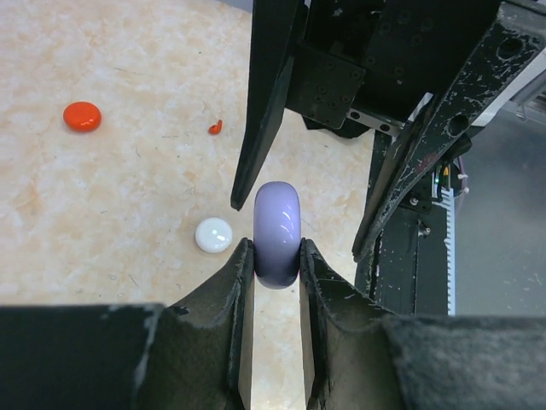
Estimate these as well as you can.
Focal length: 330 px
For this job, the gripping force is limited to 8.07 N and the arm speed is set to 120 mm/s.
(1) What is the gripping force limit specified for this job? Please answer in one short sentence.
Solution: The gripping force limit is 8.07 N.
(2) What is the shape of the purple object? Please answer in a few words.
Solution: A smooth, elongated oval.
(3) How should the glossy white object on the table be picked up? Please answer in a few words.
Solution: Gently, by its opposite edges.
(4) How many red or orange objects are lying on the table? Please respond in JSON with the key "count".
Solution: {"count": 2}
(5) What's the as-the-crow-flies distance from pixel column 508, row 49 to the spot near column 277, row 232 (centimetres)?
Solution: ~11.0 cm
